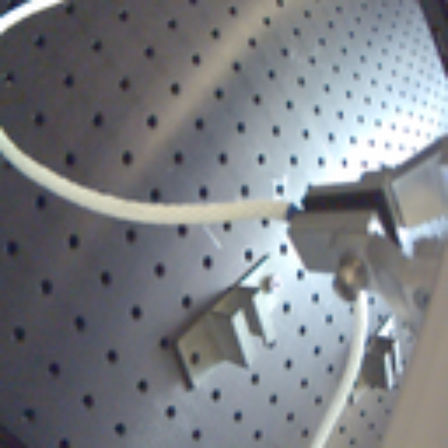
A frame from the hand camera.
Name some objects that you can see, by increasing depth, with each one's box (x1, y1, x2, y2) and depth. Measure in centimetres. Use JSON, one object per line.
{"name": "gray metal bracket", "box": [175, 256, 280, 388], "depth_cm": 22.2}
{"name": "gray metal bracket", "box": [357, 318, 402, 392], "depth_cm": 32.0}

